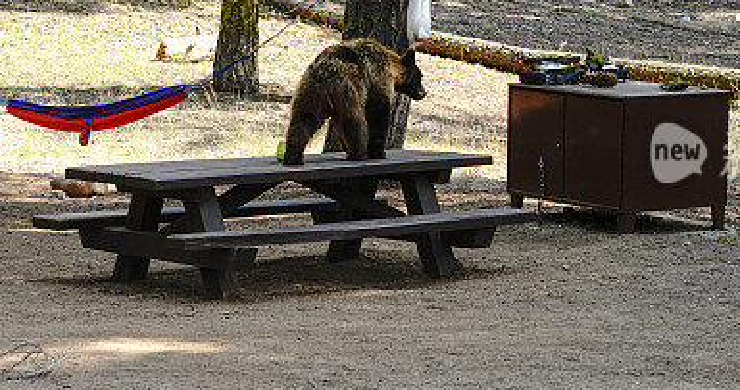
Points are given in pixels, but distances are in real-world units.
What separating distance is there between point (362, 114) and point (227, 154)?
14.8 ft

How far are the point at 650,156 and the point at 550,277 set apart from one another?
6.18ft

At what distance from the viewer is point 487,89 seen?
17.6 metres

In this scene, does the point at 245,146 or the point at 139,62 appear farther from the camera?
the point at 139,62

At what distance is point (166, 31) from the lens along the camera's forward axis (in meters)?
18.8

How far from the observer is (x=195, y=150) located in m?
13.0

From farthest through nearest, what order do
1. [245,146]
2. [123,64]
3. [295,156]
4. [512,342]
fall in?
[123,64] → [245,146] → [295,156] → [512,342]

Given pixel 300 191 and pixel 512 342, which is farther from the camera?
pixel 300 191

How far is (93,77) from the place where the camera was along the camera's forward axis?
16.2m

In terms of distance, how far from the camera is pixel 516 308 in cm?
754

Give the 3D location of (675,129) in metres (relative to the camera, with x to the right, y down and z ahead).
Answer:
(2.18, -0.47, 10.05)

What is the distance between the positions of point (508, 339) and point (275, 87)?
403 inches

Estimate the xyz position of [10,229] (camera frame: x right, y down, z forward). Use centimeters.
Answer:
(-255, 25, 978)

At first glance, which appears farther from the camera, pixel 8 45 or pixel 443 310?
pixel 8 45

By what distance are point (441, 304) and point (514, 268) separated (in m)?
1.36

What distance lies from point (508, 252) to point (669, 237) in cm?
123

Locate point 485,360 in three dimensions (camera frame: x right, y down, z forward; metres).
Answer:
(0.51, 0.74, 6.27)

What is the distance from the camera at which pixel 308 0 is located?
807 inches

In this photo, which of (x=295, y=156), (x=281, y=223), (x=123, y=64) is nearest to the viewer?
(x=295, y=156)

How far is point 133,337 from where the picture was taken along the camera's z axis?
261 inches

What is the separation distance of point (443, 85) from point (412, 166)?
905 cm

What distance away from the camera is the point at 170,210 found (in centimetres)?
899

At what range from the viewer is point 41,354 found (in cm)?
620
